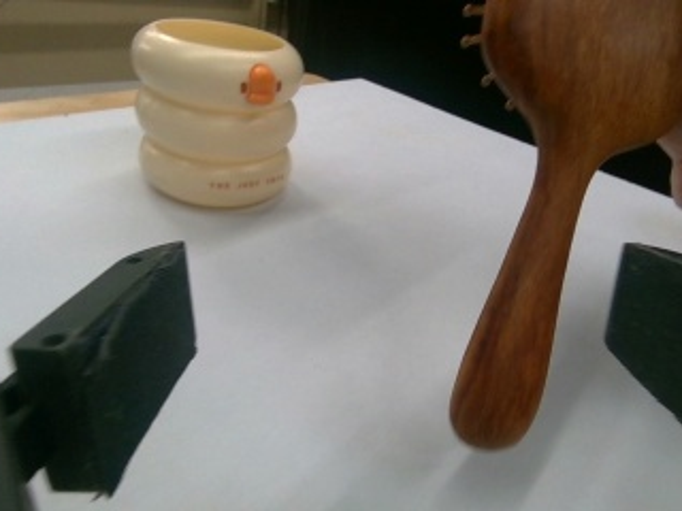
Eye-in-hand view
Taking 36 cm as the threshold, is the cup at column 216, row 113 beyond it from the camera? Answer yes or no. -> no
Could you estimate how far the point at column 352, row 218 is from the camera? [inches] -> 13.0
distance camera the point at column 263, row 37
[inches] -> 12.4
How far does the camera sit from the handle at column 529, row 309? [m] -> 0.138
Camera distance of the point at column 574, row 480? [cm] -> 18.5
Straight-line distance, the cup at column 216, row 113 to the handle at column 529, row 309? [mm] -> 212
